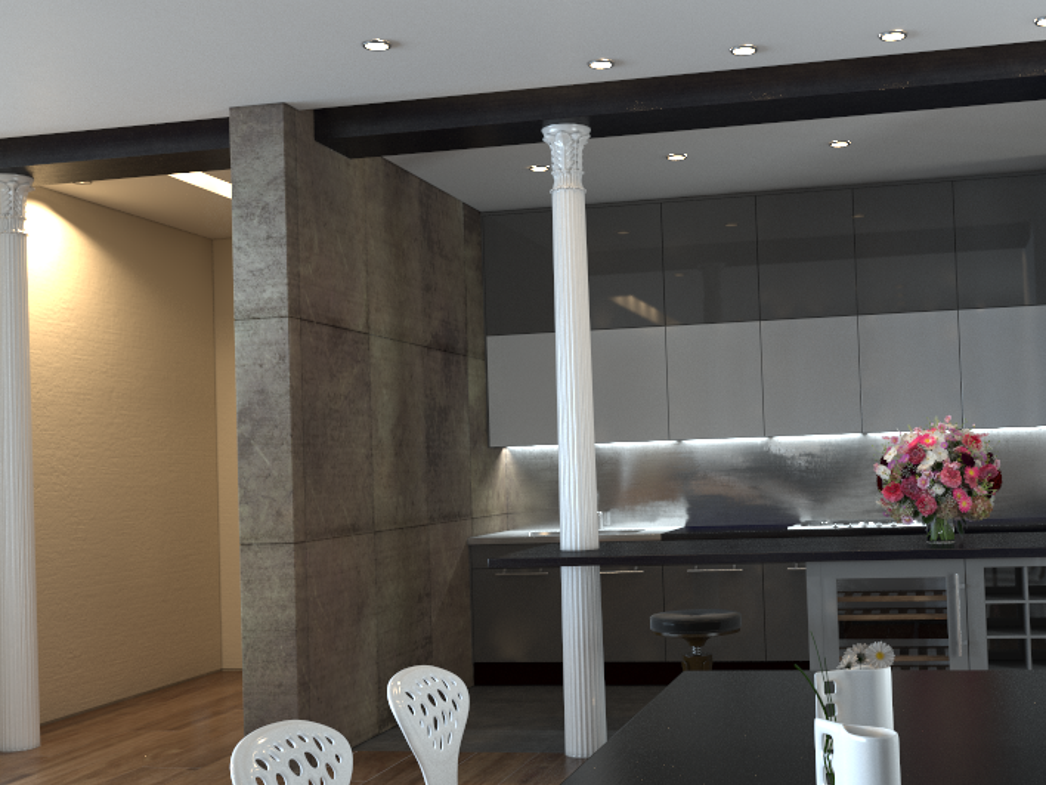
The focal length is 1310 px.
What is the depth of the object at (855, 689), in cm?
246.9
